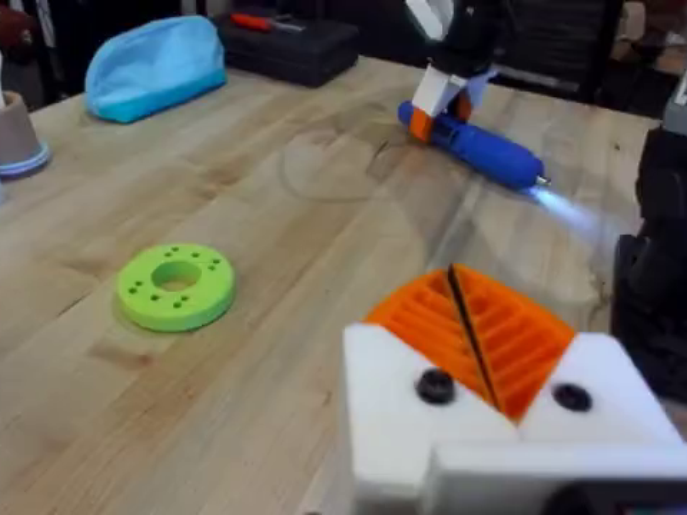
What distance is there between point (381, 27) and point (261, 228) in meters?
1.70

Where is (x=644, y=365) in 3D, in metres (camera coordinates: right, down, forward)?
(0.217, 0.078, 0.387)

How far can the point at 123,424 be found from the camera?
1.036 ft

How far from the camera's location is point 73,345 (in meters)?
0.36

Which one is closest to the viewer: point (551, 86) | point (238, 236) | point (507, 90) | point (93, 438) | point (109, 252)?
point (93, 438)

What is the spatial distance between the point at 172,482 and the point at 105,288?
0.18 meters

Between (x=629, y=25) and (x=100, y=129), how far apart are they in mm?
1589

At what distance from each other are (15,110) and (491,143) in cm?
50.9

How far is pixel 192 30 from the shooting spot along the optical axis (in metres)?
0.71

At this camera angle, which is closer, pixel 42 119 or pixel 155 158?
pixel 155 158

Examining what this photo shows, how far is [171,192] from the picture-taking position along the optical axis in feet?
1.74

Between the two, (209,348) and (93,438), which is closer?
(93,438)

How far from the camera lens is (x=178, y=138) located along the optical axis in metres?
0.63

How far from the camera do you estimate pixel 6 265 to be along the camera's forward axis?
1.375 feet

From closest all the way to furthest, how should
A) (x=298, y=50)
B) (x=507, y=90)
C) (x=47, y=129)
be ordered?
(x=47, y=129)
(x=298, y=50)
(x=507, y=90)

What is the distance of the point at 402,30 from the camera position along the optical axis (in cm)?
195.5

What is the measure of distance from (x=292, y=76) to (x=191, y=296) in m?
0.52

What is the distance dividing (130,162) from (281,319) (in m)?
0.30

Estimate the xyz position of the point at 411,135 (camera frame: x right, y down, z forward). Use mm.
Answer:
(89, -162, 698)

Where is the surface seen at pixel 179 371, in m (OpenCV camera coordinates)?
(-0.113, 0.078, 0.352)

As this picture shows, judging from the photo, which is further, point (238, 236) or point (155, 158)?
point (155, 158)

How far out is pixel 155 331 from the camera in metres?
0.38

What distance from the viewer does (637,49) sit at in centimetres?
162.5
